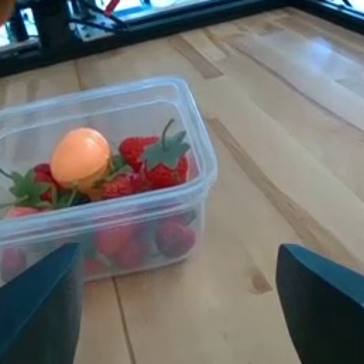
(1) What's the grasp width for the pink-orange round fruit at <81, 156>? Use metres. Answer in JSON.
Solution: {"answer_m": 0.041}
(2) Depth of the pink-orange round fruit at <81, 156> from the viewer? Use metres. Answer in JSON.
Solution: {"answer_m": 0.299}
